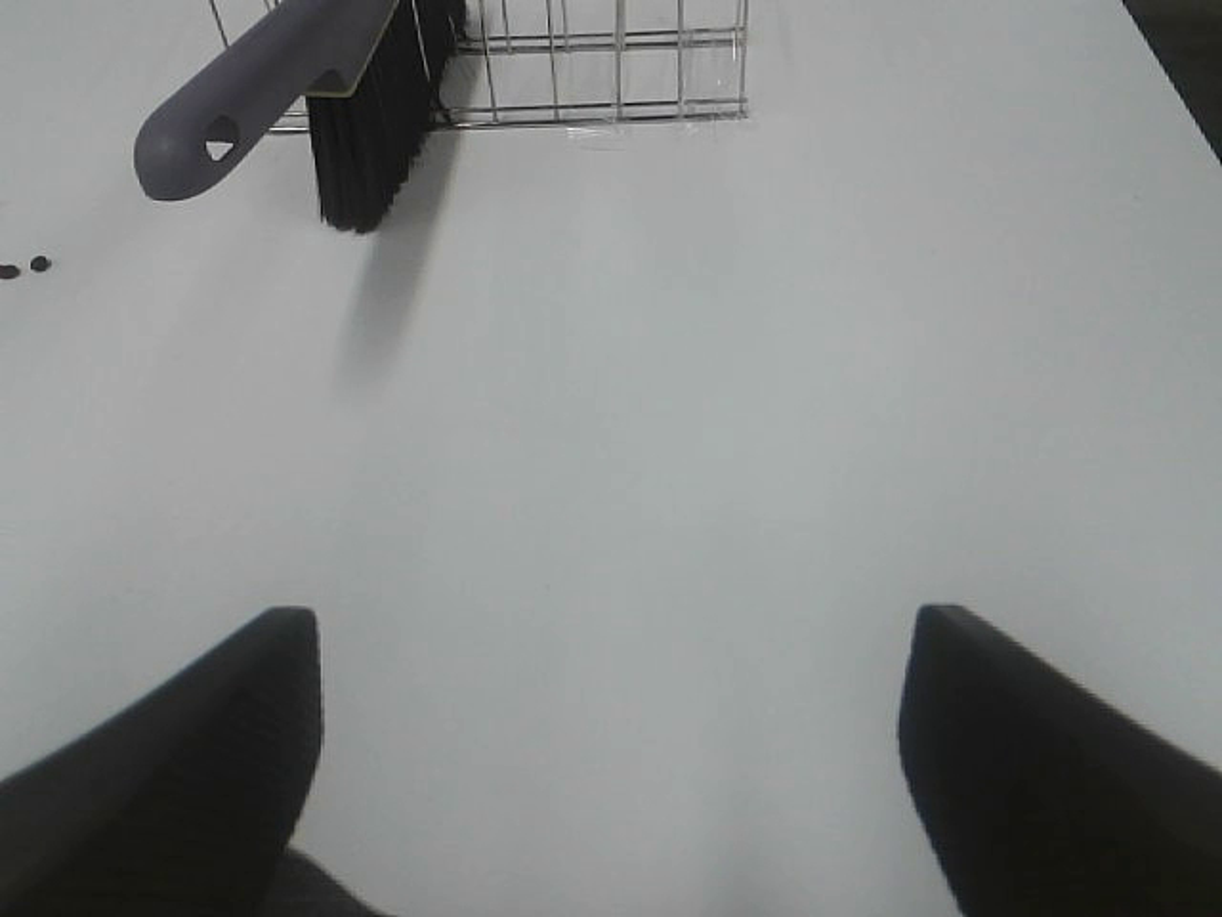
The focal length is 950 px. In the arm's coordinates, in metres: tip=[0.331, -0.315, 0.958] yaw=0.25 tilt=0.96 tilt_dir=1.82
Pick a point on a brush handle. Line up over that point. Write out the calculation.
Brush handle: at (312, 46)
Spot straight below the gripper: below the picture
Gap right in the picture ≈ -0.125 m
Gap up in the picture ≈ 0.328 m
Picture right, in the arm's axes = (cos(yaw), sin(yaw)) = (cos(0.25), sin(0.25)) = (0.969, 0.247)
Picture up, in the arm's axes = (-sin(yaw), cos(yaw)) = (-0.247, 0.969)
Move = gap right × picture right + gap up × picture up = -0.125 × (0.969, 0.247) + 0.328 × (-0.247, 0.969) = (-0.202, 0.287) m
Goal = tip + move = (0.331, -0.315) + (-0.202, 0.287) = (0.129, -0.028) m
Distance to move = √((-0.202)² + 0.287²) = 0.351 m
Already lined up (within 0.02 m)? 0.351 ≥ 0.02, so no
